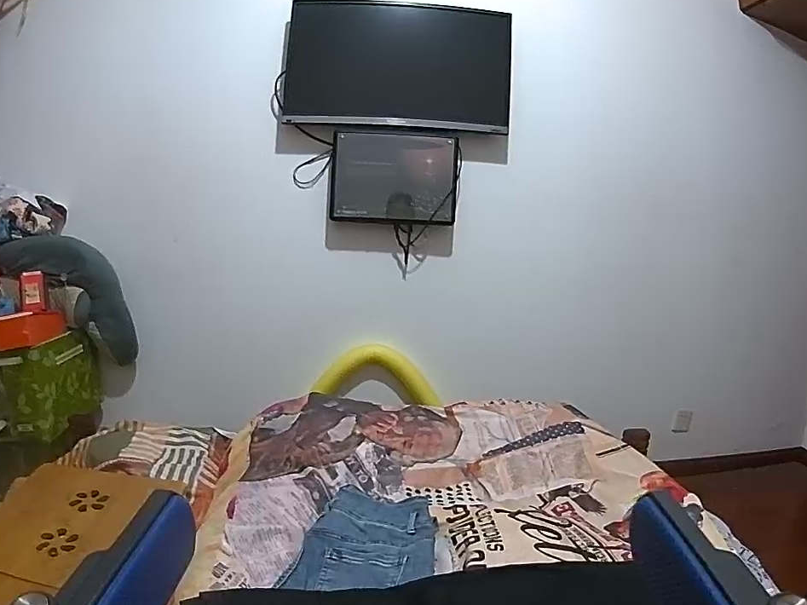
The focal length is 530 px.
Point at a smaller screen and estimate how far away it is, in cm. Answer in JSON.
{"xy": [395, 177], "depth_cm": 157.1}
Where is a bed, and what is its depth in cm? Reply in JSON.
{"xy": [547, 471], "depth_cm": 89.1}
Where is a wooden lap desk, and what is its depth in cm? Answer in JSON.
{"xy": [53, 544], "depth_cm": 63.9}
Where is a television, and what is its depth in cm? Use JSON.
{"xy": [398, 62], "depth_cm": 148.7}
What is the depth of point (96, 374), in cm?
163.5
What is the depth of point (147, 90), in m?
1.485
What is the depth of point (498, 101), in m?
1.542
